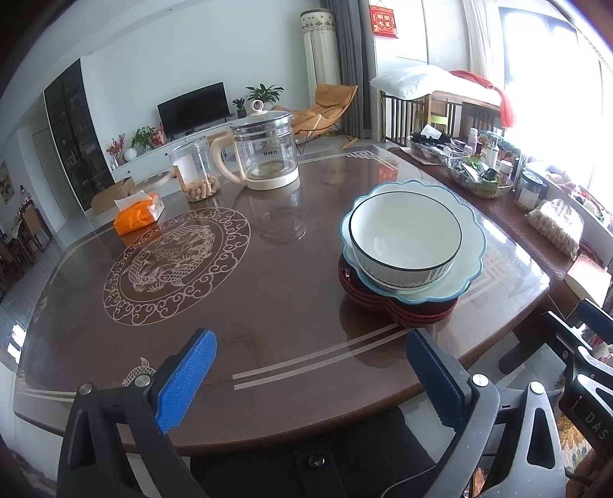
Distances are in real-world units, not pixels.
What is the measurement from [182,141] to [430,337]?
3.14m

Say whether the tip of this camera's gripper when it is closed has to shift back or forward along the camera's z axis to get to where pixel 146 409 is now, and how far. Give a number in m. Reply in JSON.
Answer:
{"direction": "back", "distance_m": 0.080}

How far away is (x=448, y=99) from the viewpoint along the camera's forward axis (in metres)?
1.91

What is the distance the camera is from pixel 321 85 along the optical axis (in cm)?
202.4

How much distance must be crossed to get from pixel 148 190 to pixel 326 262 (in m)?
2.77

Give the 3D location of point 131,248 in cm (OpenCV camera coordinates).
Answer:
(-44.9, -3.8, 46.7)

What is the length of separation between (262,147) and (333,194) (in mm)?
203

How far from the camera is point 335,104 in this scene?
1.93 metres

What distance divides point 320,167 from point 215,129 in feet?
8.18

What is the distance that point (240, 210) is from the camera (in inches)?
19.95

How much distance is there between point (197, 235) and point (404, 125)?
225.3cm

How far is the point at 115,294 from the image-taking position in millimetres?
357

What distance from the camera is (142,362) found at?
10.00 inches

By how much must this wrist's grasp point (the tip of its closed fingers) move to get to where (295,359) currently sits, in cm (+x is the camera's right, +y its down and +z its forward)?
(-1.7, 7.5, 12.4)

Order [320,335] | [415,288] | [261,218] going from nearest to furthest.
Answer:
[415,288] → [320,335] → [261,218]

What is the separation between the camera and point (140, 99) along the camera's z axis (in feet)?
6.02

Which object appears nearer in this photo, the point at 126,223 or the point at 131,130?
the point at 126,223

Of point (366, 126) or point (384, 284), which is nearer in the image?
point (384, 284)

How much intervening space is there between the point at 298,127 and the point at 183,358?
205.9 centimetres

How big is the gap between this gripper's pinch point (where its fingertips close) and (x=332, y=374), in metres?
0.14

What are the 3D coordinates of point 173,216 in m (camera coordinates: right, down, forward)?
(-0.359, -0.124, 0.539)

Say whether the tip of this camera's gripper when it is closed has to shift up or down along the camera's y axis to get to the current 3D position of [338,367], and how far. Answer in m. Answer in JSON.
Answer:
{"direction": "down", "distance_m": 0.080}

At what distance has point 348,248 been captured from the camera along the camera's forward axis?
0.860ft

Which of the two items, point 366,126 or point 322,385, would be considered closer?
point 322,385

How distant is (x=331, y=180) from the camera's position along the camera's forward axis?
1.850ft

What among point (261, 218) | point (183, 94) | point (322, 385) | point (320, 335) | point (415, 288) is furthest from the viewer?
point (183, 94)

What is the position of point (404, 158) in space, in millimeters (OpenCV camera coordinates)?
(385, -433, 844)
